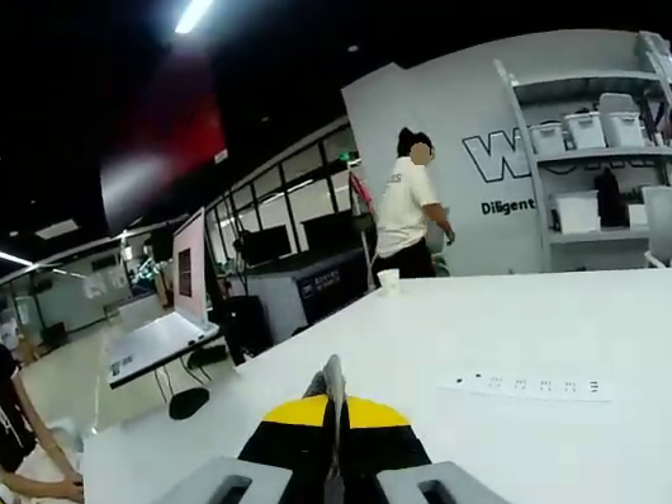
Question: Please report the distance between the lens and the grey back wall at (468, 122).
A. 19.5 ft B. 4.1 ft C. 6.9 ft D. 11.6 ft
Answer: C

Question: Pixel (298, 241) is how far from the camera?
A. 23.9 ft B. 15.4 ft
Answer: B

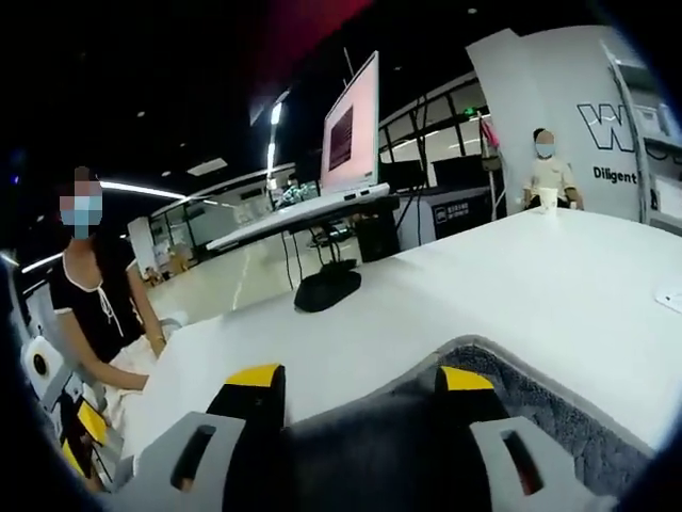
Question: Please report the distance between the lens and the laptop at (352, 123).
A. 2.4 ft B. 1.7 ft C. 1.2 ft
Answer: C

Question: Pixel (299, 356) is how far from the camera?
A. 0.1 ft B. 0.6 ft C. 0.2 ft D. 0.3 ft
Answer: B

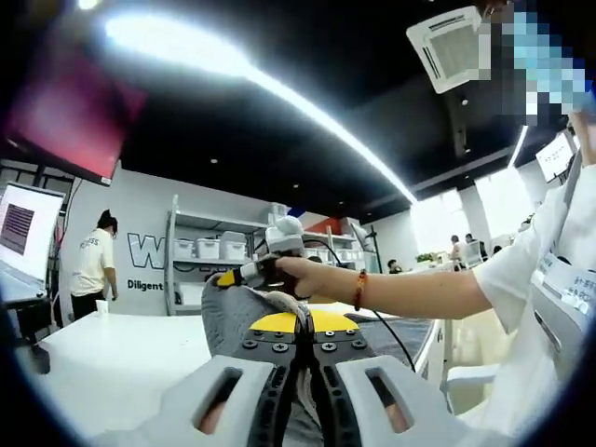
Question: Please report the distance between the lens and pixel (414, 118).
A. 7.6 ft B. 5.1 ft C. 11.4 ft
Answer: A

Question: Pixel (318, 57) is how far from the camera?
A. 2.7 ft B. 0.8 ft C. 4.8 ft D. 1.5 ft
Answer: C

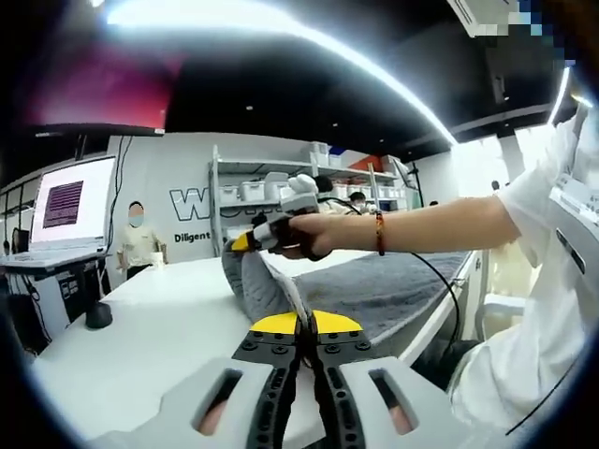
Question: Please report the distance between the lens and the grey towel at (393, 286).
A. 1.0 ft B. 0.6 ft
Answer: A

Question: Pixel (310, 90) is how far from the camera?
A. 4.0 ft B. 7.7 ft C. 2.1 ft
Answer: B

